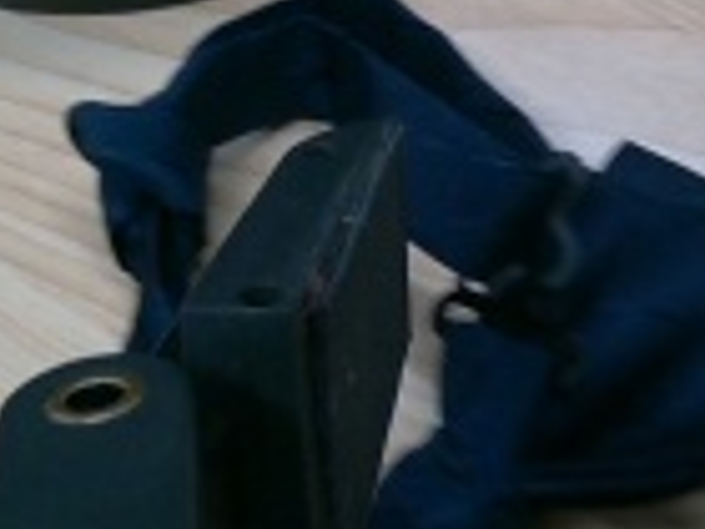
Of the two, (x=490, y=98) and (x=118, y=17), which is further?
(x=118, y=17)

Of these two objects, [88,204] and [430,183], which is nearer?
[430,183]

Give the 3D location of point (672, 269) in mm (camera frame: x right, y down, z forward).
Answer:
(41, 1, 137)

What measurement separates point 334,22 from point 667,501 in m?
0.09

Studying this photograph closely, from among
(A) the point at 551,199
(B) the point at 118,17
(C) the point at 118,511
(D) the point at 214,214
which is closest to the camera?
(C) the point at 118,511

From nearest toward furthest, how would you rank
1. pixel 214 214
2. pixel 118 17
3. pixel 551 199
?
1. pixel 551 199
2. pixel 214 214
3. pixel 118 17

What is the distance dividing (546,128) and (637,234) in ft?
0.10

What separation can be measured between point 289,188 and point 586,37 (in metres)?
0.10

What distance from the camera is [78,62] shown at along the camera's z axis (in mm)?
199

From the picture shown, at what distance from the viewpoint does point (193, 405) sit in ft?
0.24

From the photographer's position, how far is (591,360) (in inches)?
5.16

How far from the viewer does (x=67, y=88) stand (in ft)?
0.65

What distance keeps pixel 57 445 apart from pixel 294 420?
0.56 inches

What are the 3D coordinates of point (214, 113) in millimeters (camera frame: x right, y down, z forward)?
(-20, -23, 170)

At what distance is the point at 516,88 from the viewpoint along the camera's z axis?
0.17 metres

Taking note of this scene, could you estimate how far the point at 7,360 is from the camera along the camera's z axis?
0.567ft

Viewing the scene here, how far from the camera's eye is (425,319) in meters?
0.15

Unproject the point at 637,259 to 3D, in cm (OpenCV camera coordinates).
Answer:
(3.7, -0.1, 13.8)

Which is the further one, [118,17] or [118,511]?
[118,17]

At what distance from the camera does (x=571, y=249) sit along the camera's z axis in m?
0.13

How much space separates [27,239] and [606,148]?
0.09 metres

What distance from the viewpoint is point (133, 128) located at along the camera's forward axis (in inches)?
6.38
